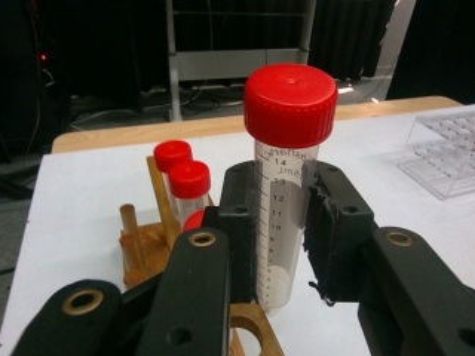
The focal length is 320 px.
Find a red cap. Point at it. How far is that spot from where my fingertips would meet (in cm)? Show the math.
Where the fingertips would meet: pixel (278, 200), depth ≈ 11.4 cm
Red cap: pixel (172, 152), depth ≈ 17.5 cm
Ahead = object depth - fingertip depth = 17.5 - 11.4 = 6.1 cm
Right of the fingertips ≈ -5.2 cm
Down from the fingertips ≈ -2.2 cm
Distance = √(ahead² + right² + down²) = √(6.1² + (-5.2)² + (-2.2)²) = 8.3 cm
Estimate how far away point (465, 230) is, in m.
0.337
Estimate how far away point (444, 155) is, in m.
0.412
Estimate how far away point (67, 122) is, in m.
1.686
